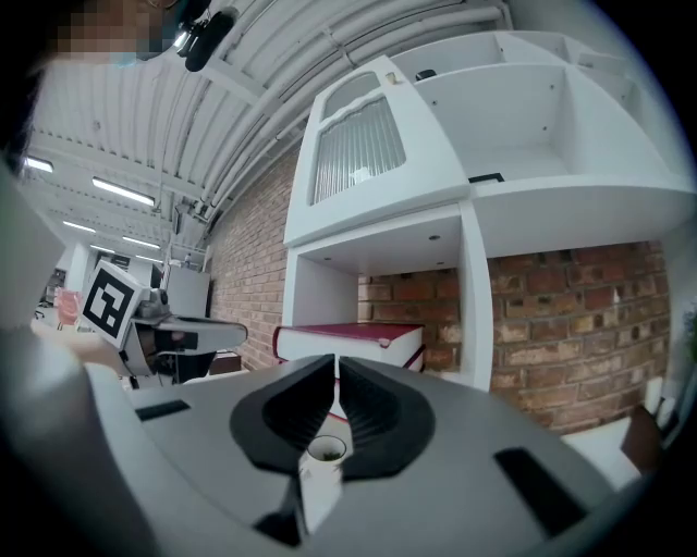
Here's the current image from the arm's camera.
Q1. Which one is less deep in the scene, pixel (232, 262) or pixel (415, 159)?
a. pixel (415, 159)
b. pixel (232, 262)
A1. a.

Q2. Of pixel (190, 276) and pixel (467, 279), which lies nearer to the camera?
a. pixel (467, 279)
b. pixel (190, 276)
A2. a.

Q3. Depth reading at pixel (255, 310)?
a. 56 centimeters
b. 96 centimeters
A3. b.

Q4. Which of pixel (211, 273) or pixel (193, 313) is the shorter distance from the camera?
a. pixel (211, 273)
b. pixel (193, 313)
A4. b.

Q5. I'm wondering how far pixel (232, 262) is from pixel (415, 159).
a. 104 centimeters
b. 65 centimeters
c. 167 centimeters
d. 41 centimeters
A5. c.

